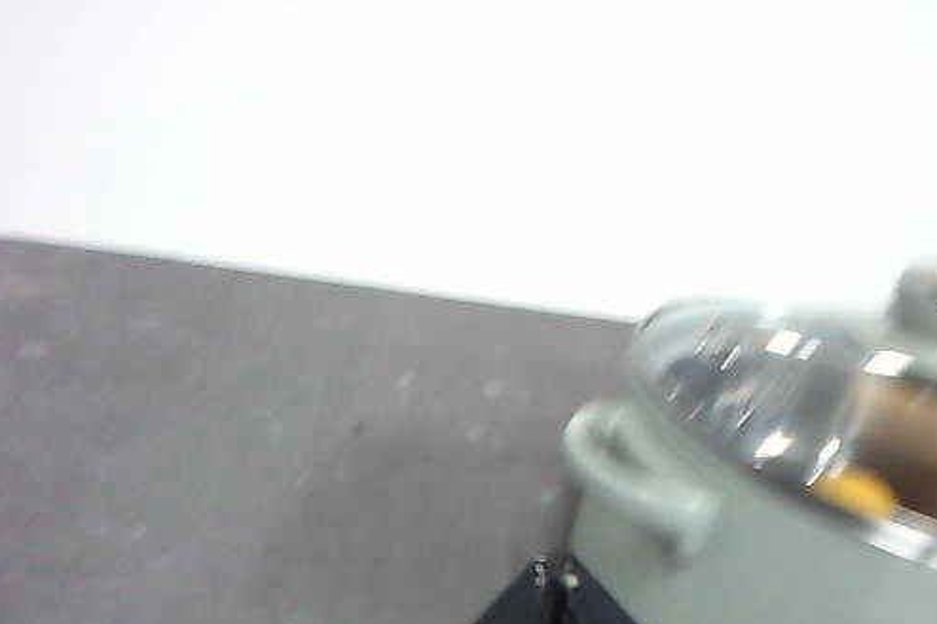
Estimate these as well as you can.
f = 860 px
Lateral offset, tool tip to the steamer at pixel x=826, y=605?
=> Right: 8.9 cm.
How much more forward travel do the fingers need to be level with the steamer at pixel x=826, y=605?
=> Approximately 12.7 cm.
To aim the TCP right at the steamer at pixel x=826, y=605, is that up or down in the image?
=> Down.
